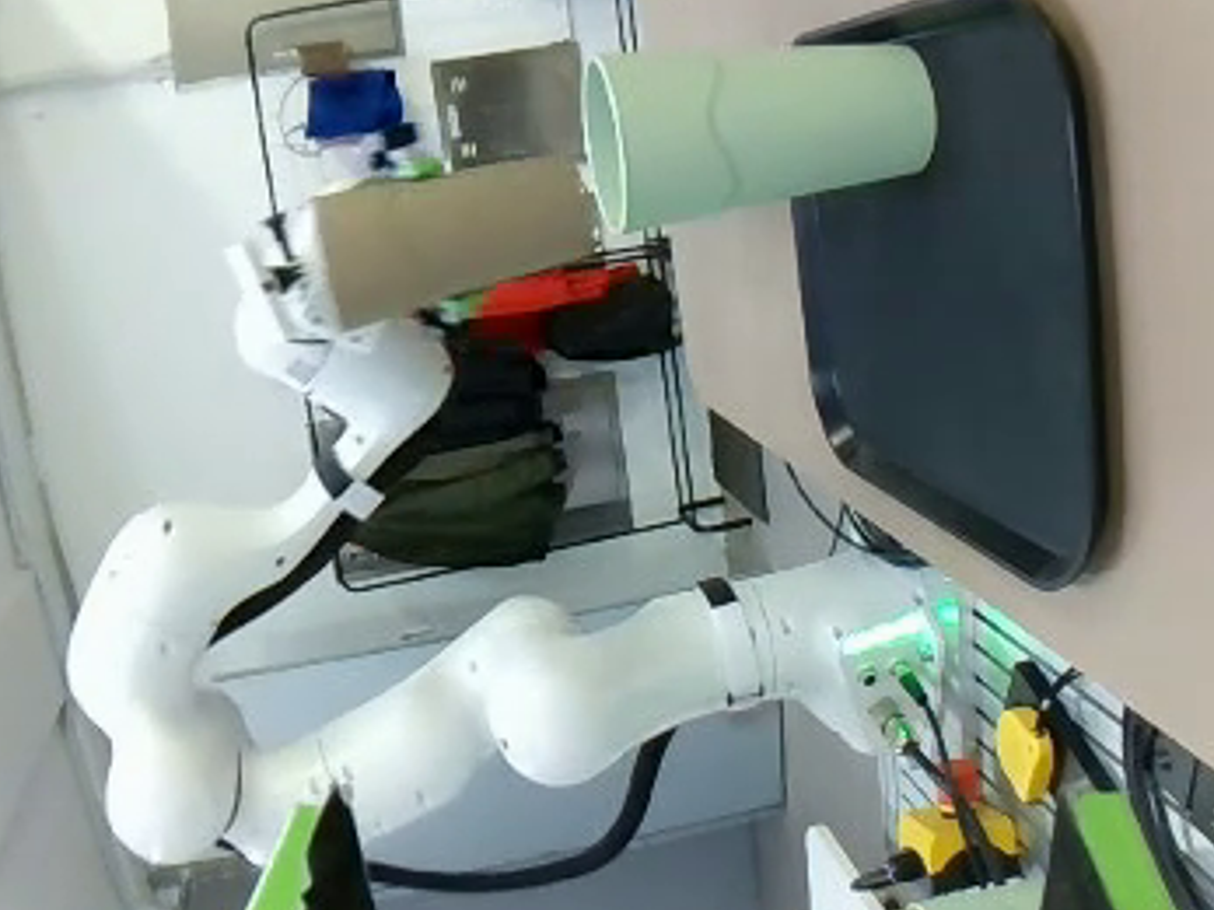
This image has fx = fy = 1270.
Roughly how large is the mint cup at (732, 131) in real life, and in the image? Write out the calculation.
Actual size ≈ 17.0 cm
Opposite edges: (589, 146), (934, 111)
Size in the image = √((934 - 589)² + (146 - 111)²) = 347 px
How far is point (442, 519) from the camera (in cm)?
420.1
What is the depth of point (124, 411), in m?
4.11
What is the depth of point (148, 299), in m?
4.04
